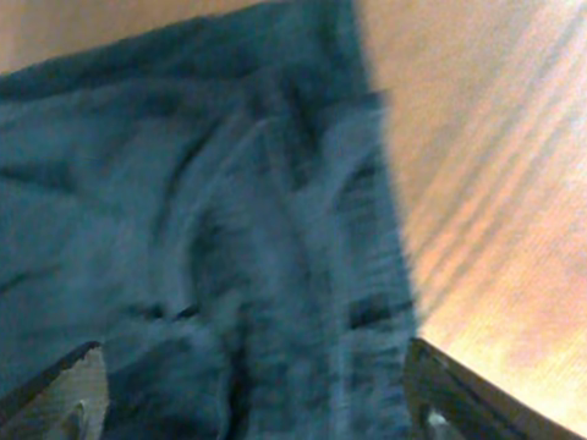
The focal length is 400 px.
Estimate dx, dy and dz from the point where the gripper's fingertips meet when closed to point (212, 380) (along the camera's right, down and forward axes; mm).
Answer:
(-40, 64, 143)

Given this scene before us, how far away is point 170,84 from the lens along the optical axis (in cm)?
20.0

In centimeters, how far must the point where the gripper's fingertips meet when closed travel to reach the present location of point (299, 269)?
12.3

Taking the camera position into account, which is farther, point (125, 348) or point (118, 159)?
point (125, 348)

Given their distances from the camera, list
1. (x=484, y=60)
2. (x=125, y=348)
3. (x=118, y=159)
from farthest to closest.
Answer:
(x=125, y=348), (x=118, y=159), (x=484, y=60)

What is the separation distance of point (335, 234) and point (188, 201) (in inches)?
3.17

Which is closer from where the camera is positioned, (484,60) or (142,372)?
(484,60)

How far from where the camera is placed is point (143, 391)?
0.24m

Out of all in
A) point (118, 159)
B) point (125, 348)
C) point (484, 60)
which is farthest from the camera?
point (125, 348)

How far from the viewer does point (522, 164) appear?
195mm

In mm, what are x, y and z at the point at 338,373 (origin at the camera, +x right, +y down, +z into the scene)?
(25, 87, 227)

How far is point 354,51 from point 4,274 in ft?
0.81

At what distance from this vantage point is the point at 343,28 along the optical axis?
188 mm

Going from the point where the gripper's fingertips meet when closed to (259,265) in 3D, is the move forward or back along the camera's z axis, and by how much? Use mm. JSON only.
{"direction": "forward", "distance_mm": 124}

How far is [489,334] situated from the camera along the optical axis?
0.22 m

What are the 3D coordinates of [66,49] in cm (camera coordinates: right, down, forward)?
(-12.1, -9.2, 20.1)

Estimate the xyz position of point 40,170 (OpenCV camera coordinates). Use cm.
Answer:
(-14.6, -2.9, 21.5)

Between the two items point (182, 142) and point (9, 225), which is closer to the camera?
point (182, 142)

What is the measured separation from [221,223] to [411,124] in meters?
0.11

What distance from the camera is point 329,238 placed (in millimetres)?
212

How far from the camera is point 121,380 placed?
9.50 inches

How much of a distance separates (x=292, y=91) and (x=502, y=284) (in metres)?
0.14

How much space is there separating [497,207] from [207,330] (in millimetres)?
167

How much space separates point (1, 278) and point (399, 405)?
0.26 m

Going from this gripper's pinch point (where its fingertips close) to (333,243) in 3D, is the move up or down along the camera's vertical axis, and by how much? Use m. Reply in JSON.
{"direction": "up", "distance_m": 0.021}

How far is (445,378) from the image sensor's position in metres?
0.08

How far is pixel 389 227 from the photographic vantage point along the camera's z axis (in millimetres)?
208
